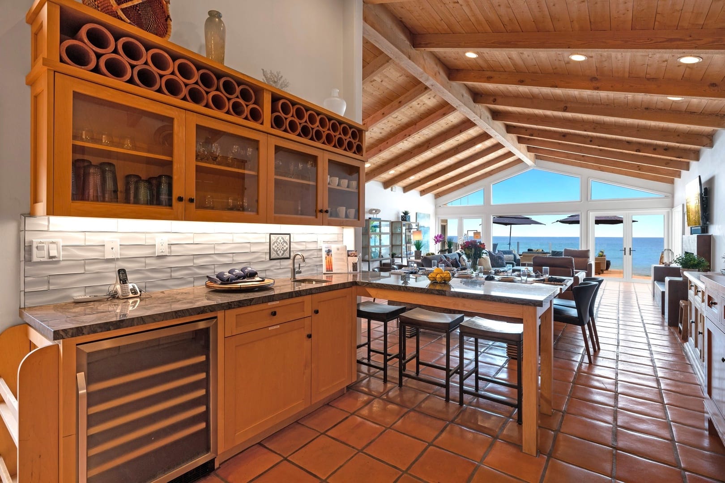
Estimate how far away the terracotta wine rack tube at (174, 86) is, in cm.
196.5
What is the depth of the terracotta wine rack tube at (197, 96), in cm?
207.4
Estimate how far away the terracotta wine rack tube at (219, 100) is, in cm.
215.2
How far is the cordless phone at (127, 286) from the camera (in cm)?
193.6
